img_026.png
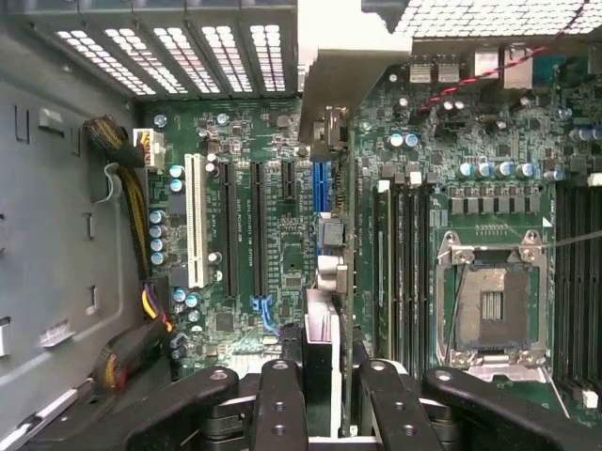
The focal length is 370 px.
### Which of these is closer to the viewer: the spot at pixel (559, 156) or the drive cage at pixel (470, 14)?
the drive cage at pixel (470, 14)

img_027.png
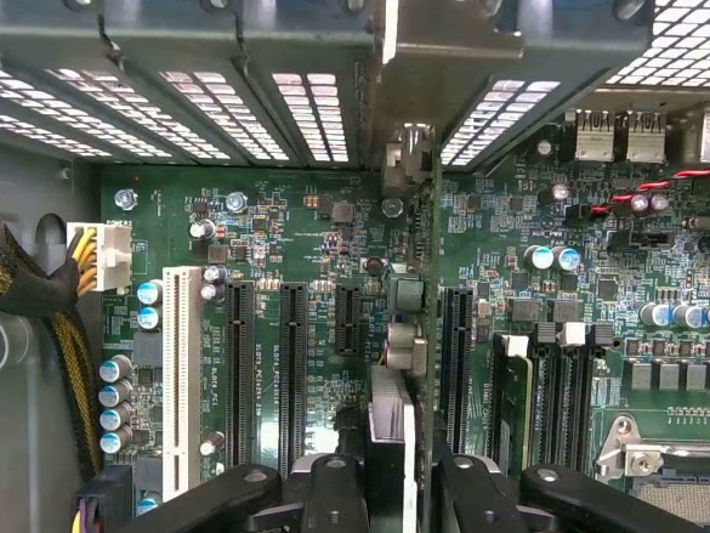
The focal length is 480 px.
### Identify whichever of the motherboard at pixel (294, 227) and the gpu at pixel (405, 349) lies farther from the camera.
the motherboard

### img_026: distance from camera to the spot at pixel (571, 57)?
roughly 23.2 cm

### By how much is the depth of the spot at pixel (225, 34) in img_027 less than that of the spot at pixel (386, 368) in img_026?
3.6 cm

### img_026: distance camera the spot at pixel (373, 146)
roughly 24.9 cm

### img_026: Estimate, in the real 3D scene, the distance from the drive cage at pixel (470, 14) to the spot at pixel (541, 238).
roughly 15.4 cm

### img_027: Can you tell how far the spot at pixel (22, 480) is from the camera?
roughly 15.4 cm

